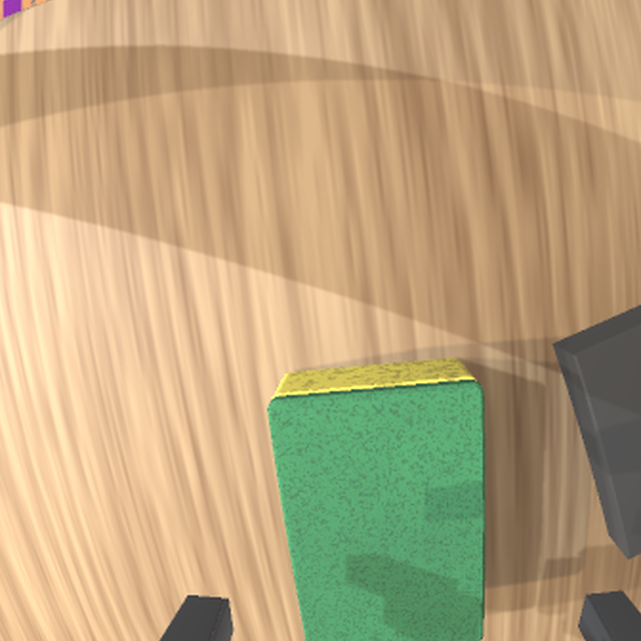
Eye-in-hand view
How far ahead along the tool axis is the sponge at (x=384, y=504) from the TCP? 1.7 in
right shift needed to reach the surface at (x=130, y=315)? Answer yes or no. No
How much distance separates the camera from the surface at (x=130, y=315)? 6.9 in
